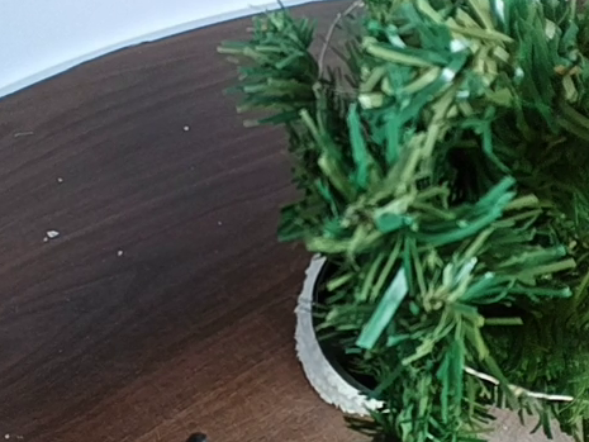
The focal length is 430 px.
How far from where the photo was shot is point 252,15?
0.45 metres

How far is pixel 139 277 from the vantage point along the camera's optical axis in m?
0.27

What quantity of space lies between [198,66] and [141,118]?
86 millimetres

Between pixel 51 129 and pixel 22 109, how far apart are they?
0.154 feet

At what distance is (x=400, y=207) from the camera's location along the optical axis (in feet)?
0.27

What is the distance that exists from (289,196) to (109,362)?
0.574ft

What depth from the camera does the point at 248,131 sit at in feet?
1.16

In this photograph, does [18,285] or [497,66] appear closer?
[497,66]

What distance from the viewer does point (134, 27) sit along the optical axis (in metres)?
0.41

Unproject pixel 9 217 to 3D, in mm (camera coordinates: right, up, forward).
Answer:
(-212, 4, 270)

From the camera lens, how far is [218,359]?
249 mm

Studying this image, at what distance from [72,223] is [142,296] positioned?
7.9 cm

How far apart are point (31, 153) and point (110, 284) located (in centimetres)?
14.3

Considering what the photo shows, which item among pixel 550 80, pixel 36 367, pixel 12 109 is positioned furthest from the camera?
pixel 12 109

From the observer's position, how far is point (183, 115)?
349 mm

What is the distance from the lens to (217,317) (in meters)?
0.26

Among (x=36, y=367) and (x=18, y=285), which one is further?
(x=18, y=285)

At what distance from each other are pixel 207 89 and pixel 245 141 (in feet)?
0.24

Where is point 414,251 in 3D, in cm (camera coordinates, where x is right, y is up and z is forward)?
(2.4, -0.6, 8.3)

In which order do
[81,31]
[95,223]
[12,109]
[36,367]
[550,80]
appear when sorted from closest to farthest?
[550,80], [36,367], [95,223], [12,109], [81,31]

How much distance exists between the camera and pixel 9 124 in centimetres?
31.4

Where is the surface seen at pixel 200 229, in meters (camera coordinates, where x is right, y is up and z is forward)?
(-0.066, -0.006, 0.294)

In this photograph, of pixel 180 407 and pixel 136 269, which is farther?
pixel 136 269
